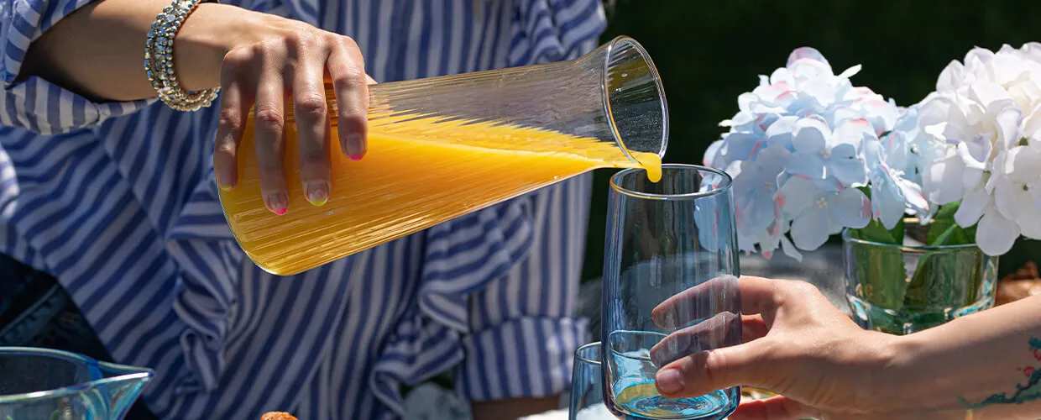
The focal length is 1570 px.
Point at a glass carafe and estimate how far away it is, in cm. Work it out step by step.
Location: (455, 154)
Edge pixels: (230, 225), (661, 87)
Size in the image = sqrt((661 - 230)**2 + (225 - 87)**2) = 453 px
True size ~ 24.4 cm
Depth = focal length * true size / size in the image = 1570 * 24.4 / 453 = 84.6 cm
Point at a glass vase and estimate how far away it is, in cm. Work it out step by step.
Location: (915, 284)
Edge pixels: (846, 282), (996, 284)
Size in the image = sqrt((996 - 846)**2 + (284 - 282)**2) = 150 px
True size ~ 9.4 cm
Depth = focal length * true size / size in the image = 1570 * 9.4 / 150 = 98.4 cm
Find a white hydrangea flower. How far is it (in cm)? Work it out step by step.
Location: (808, 156)
Edge pixels: (760, 250), (855, 67)
Size in the image = sqrt((855 - 760)**2 + (250 - 67)**2) = 206 px
True size ~ 12.9 cm
Depth = focal length * true size / size in the image = 1570 * 12.9 / 206 = 98.3 cm
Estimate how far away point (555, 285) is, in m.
1.330
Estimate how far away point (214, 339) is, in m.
1.180
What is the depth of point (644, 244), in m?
0.813
